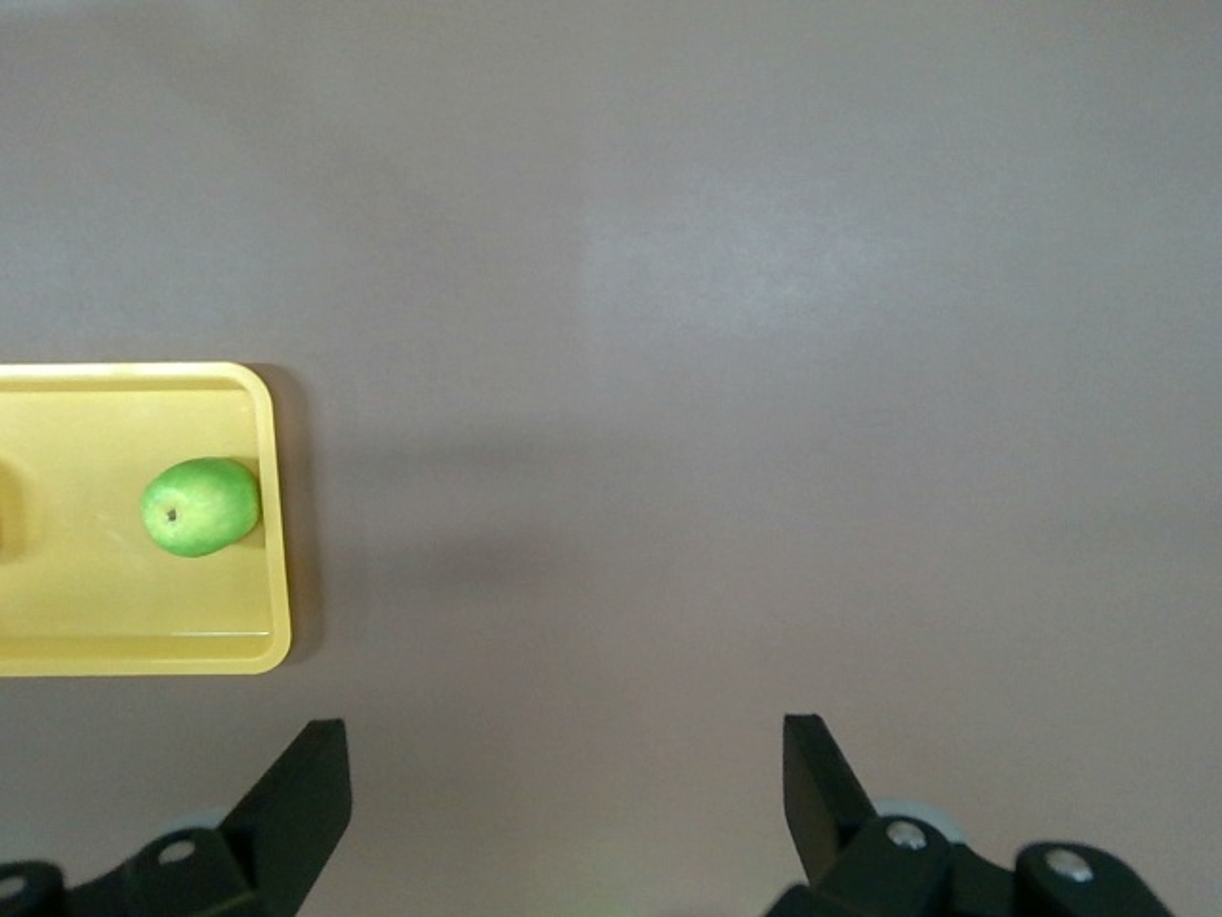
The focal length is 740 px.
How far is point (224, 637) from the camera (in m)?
0.65
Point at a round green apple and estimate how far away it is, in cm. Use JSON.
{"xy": [201, 505], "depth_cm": 56.1}
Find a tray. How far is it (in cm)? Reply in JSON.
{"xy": [96, 602], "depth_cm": 64.4}
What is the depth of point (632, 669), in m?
0.65
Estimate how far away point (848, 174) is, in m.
0.58
